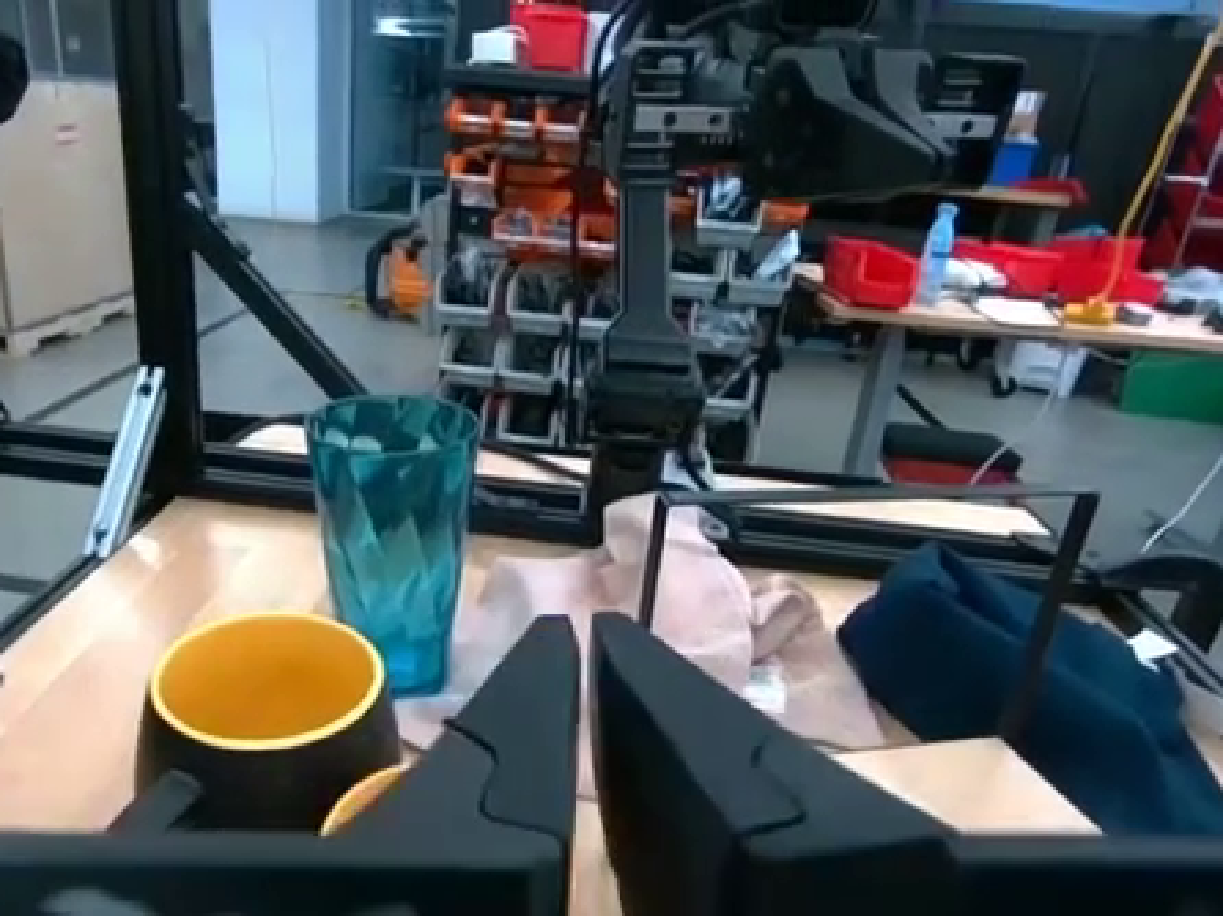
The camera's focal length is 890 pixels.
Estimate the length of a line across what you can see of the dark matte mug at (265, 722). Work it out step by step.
Real span ≈ 8.9 cm
Edges: (143, 722), (393, 722)
Span in the image = 393 - 143 = 250 px
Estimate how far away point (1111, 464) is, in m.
3.215
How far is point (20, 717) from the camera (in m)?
0.459
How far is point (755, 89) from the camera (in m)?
0.367
